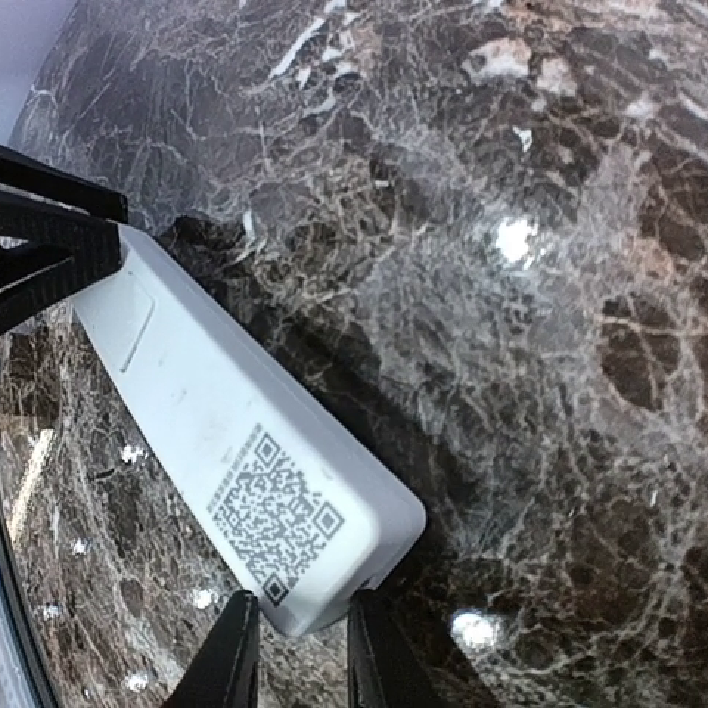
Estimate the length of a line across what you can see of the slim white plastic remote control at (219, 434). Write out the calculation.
Physical span ≈ 3.7 cm
Endpoints: (174, 482), (283, 370)
Span in pixels = √((283 - 174)² + (482 - 370)²) = 156 px
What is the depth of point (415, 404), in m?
0.101
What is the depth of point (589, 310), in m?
0.079
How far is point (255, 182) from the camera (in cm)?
14.4
